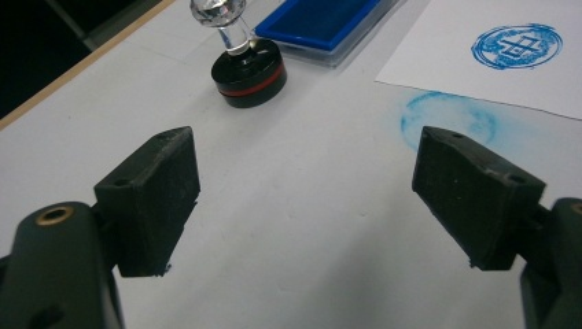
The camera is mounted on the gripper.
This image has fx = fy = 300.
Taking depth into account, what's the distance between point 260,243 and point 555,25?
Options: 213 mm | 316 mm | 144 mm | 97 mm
213 mm
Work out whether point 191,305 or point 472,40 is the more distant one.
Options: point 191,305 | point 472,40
point 472,40
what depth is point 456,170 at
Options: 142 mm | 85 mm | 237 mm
85 mm
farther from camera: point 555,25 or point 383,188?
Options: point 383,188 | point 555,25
point 555,25
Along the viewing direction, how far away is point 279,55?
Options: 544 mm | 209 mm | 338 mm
209 mm
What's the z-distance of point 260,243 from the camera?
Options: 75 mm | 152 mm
152 mm
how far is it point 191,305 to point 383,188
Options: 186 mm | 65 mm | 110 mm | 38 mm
110 mm
